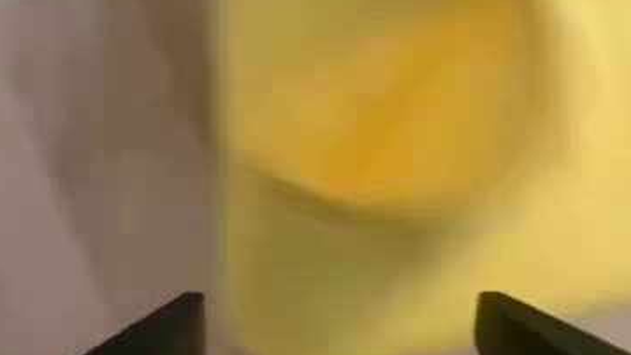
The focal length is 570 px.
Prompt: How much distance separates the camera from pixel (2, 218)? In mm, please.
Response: Looks like 154 millimetres.

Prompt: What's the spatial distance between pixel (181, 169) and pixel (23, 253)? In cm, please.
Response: My estimate is 4.9 centimetres.

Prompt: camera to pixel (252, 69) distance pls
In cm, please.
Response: 18.6 centimetres, roughly.

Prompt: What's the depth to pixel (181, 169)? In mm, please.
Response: Its depth is about 171 millimetres.

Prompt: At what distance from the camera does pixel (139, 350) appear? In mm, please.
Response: 76 millimetres from the camera.

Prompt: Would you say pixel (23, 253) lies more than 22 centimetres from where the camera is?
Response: No.

